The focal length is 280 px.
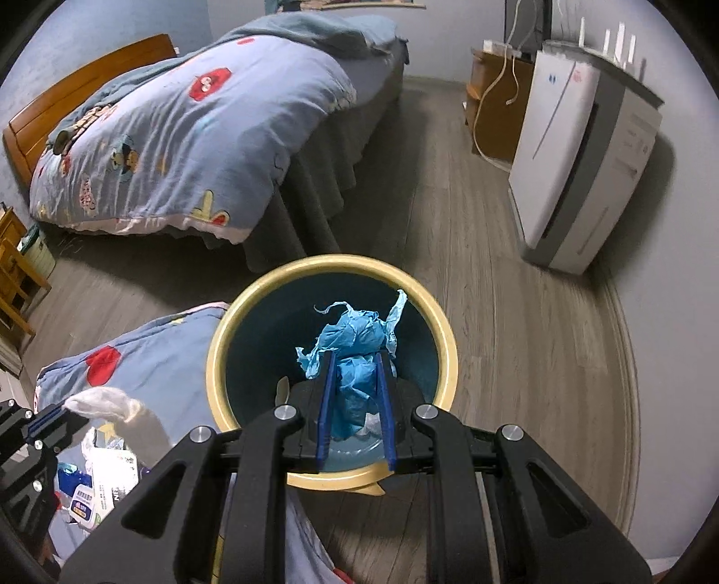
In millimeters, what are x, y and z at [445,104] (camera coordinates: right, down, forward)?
(644, -1372, 1574)

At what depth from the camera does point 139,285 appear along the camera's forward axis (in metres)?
0.69

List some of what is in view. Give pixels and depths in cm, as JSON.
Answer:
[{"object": "quilted bed", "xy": [188, 134], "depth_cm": 30.1}]

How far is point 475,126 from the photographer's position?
95.0 cm

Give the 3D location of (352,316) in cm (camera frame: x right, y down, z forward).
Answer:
(-0.2, 1.1, 14.0)

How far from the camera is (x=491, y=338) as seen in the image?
0.55 meters

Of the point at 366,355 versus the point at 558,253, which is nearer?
the point at 366,355

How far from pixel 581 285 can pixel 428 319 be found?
675 mm

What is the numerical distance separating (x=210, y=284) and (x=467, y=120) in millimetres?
1514

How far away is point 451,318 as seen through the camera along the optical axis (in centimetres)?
58.8

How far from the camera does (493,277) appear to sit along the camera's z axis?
0.65m

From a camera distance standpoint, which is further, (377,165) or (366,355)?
(377,165)

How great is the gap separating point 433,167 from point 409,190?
0.710 ft

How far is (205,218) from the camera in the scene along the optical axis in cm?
28.8

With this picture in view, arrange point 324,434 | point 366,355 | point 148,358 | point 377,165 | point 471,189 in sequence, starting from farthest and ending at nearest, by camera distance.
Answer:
point 377,165 > point 471,189 > point 148,358 > point 366,355 > point 324,434

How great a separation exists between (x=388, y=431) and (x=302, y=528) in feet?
1.03

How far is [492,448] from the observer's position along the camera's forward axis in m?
0.07

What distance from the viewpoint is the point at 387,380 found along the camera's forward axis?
0.10 m
